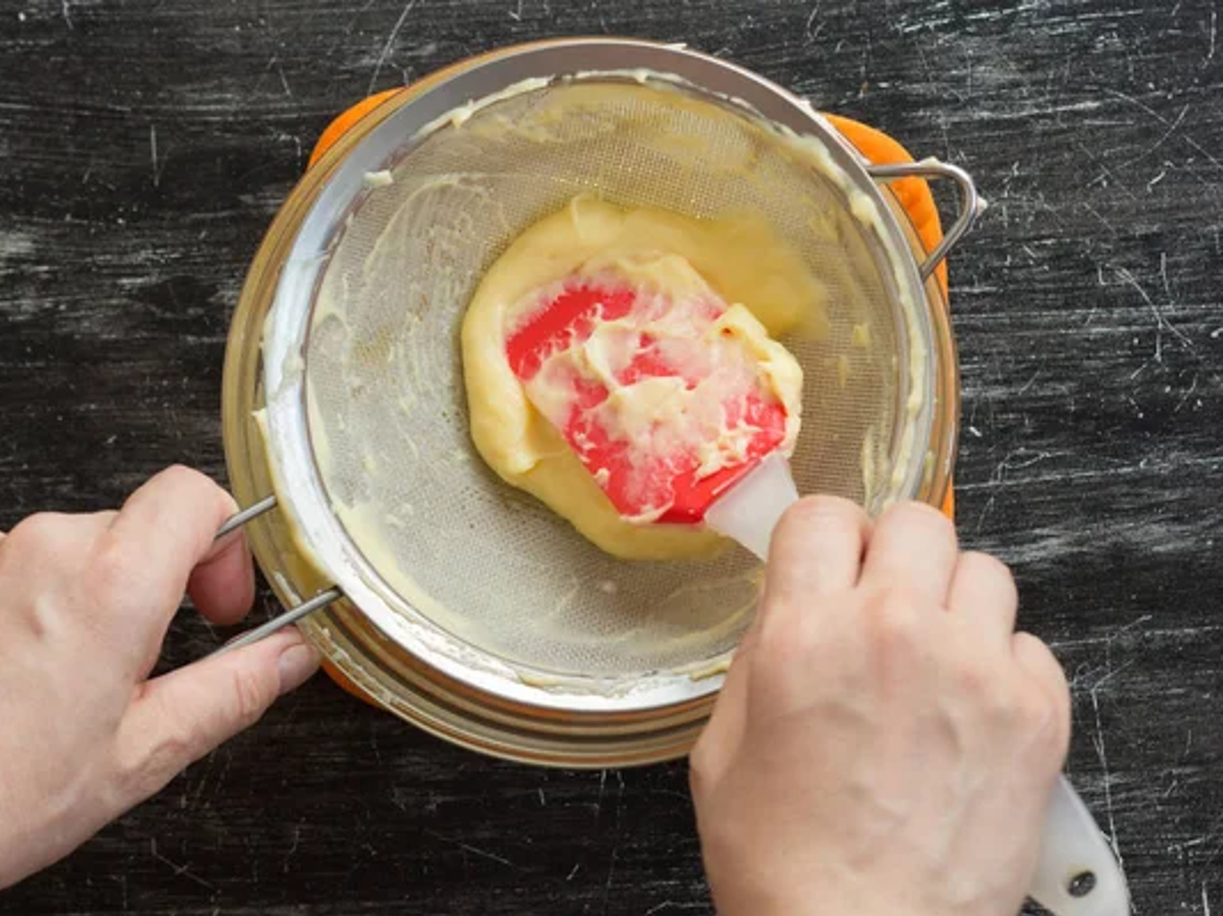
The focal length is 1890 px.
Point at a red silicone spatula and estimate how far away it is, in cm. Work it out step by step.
Location: (680, 464)
Opposite edges: (542, 301), (772, 526)
Size in pixels = sqrt((772 - 542)**2 + (526 - 301)**2) = 322 px
Real size ~ 9.1 cm
Depth = focal length * real size / size in pixels = 1890 * 9.1 / 322 = 53.4 cm
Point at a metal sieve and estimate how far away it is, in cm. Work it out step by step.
Location: (411, 418)
Opposite edges: (315, 625), (811, 115)
Size in pixels = sqrt((811 - 315)**2 + (625 - 115)**2) = 711 px
Real size ~ 20.3 cm
Depth = focal length * real size / size in pixels = 1890 * 20.3 / 711 = 54.0 cm
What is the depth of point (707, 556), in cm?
55.3
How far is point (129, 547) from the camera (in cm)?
46.7
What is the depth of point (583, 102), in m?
0.53
